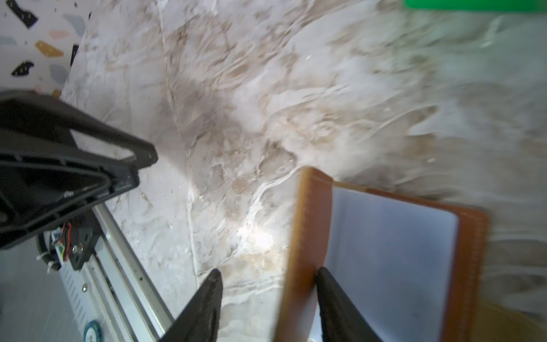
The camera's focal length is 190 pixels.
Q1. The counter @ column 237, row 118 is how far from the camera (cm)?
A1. 18.8

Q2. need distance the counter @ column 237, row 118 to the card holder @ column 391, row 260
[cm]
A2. 16.1

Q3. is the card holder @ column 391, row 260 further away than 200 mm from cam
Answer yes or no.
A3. No

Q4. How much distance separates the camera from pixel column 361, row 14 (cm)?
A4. 14.8

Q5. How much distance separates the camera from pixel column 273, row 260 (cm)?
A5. 15.4

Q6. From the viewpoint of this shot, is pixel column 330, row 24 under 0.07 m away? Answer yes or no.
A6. No

